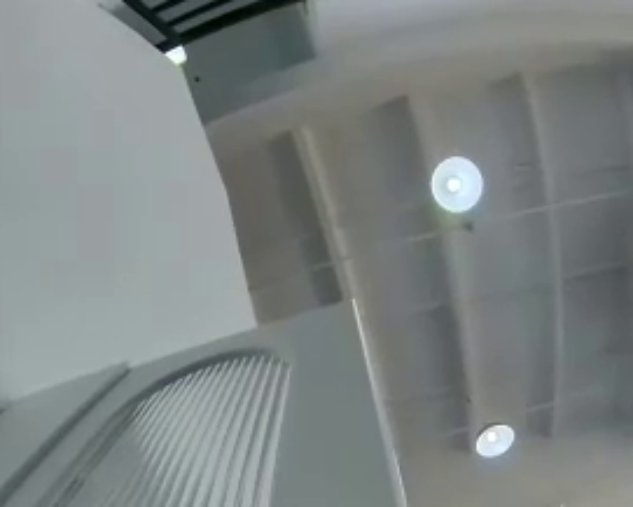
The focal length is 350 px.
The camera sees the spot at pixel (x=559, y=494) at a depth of 396.9 centimetres.
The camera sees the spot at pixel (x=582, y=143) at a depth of 401.1 centimetres.
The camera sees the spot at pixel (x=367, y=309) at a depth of 460.4 centimetres.
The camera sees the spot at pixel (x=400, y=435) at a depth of 476.5 centimetres.
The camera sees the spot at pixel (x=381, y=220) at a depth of 445.0 centimetres.
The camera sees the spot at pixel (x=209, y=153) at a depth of 213.5 centimetres.
